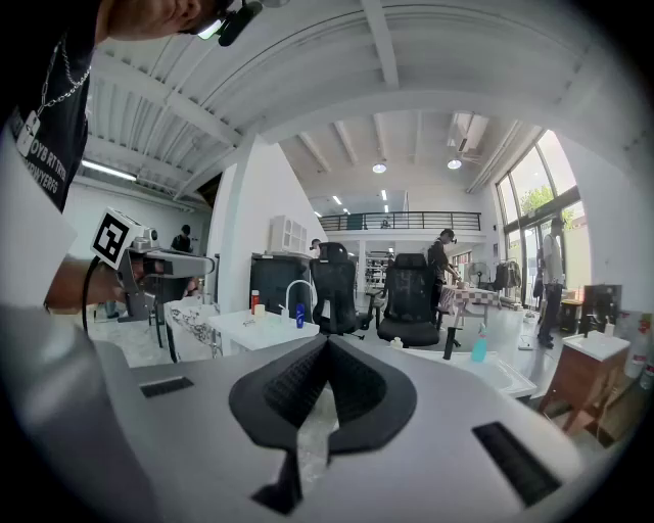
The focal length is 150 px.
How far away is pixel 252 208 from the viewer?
1483mm

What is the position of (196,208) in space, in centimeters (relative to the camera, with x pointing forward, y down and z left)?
(342.0, -143.3, 367.9)

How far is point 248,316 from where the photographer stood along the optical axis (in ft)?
3.862

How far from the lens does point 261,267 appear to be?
1519 millimetres

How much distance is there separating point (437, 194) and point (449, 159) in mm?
1633

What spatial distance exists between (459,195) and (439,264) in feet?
19.905

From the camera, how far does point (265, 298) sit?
4.805 feet

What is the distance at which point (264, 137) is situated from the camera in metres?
1.437

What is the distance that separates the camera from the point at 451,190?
543.7cm

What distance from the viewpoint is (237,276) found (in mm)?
1346

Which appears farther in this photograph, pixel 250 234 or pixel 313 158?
pixel 313 158

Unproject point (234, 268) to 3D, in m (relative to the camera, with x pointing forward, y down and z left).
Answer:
(1.310, 0.075, 0.877)

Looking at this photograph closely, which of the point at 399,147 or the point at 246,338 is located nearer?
the point at 246,338

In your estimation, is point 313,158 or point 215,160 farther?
point 313,158

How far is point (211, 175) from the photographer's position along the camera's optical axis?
6.788ft

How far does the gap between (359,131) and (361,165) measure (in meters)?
2.027

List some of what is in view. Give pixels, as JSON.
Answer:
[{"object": "teal bottle", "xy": [478, 347]}]

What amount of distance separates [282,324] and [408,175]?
7868mm
